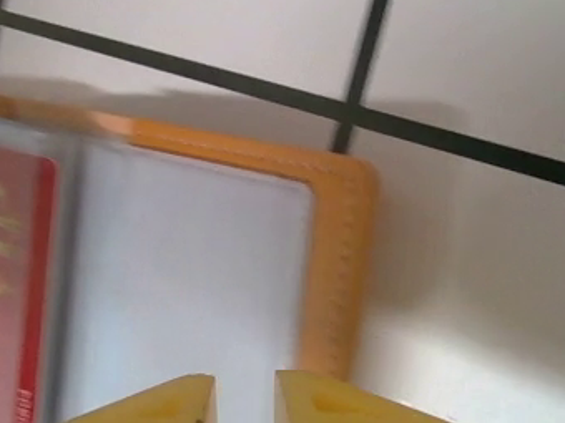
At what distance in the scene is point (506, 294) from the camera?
0.398ft

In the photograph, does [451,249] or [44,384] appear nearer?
[451,249]

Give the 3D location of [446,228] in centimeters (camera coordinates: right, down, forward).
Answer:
(3.0, 0.3, 12.4)

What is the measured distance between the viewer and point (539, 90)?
0.379 feet

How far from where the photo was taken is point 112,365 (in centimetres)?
15.0

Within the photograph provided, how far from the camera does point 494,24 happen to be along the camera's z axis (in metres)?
0.117

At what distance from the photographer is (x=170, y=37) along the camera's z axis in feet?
0.470

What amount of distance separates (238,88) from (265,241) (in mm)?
33

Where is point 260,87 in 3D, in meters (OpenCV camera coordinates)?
(-0.005, -0.026, 0.136)

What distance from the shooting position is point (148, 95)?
14.7cm

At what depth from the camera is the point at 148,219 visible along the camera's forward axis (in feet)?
0.474

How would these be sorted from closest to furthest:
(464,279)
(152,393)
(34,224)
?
(152,393) → (464,279) → (34,224)

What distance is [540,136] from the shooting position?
11.6cm

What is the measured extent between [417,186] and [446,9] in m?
0.033

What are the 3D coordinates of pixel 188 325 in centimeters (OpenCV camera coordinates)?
(-2.0, 2.5, 14.3)

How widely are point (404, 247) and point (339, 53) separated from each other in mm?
40

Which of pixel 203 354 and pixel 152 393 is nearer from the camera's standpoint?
pixel 152 393

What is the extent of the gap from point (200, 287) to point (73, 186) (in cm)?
3.8

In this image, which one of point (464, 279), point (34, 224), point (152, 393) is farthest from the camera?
point (34, 224)

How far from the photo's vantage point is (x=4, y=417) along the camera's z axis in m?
0.154

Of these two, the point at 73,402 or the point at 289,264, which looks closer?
the point at 289,264

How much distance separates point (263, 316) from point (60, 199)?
0.170 ft

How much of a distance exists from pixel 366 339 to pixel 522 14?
0.067 metres
